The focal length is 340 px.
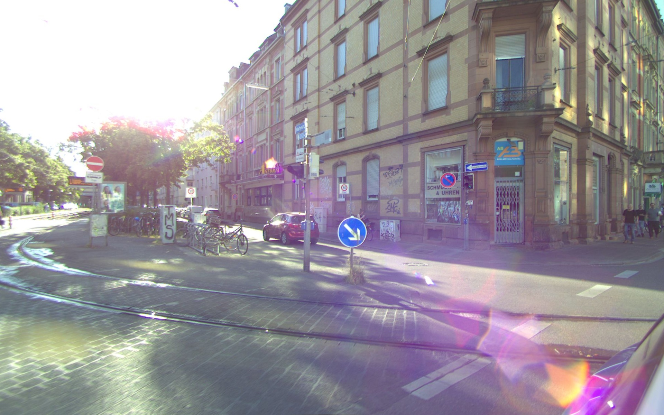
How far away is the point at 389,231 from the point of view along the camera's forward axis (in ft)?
55.3

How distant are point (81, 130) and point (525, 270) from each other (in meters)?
38.3

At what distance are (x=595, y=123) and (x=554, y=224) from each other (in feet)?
16.1

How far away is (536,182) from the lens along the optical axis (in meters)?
12.7

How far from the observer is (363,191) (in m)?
19.4

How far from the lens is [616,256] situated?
34.9 feet

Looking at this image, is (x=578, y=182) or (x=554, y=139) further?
(x=578, y=182)

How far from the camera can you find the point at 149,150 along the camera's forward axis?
2724cm

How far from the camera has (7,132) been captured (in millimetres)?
38965

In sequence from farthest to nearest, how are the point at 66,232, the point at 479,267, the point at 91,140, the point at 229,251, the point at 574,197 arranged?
1. the point at 91,140
2. the point at 66,232
3. the point at 574,197
4. the point at 229,251
5. the point at 479,267

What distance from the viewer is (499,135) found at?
43.1ft

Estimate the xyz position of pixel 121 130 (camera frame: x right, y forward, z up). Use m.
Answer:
(-16.25, 27.08, 5.57)

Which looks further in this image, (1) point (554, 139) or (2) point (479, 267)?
(1) point (554, 139)

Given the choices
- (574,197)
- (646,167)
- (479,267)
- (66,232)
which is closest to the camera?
(479,267)

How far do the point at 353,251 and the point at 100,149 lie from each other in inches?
1232

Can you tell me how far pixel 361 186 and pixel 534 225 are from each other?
9119mm

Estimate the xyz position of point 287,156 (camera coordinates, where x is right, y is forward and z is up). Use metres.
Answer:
(-3.30, 27.97, 3.69)

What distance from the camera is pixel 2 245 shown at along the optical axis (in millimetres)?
13400

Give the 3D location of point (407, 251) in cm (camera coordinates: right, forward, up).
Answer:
(322, 1379, -184)

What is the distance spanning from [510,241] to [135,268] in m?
12.6

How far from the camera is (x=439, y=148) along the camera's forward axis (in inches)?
581

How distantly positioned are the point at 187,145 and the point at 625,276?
2790 cm

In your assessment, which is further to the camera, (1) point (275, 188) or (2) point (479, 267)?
(1) point (275, 188)
